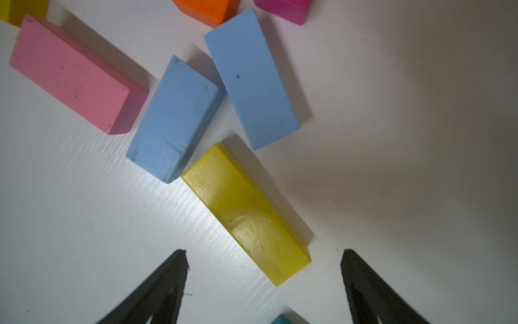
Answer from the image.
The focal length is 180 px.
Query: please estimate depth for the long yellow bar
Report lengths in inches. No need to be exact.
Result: About 4 inches.
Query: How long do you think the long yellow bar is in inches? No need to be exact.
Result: Probably 4 inches.
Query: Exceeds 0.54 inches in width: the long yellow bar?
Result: yes
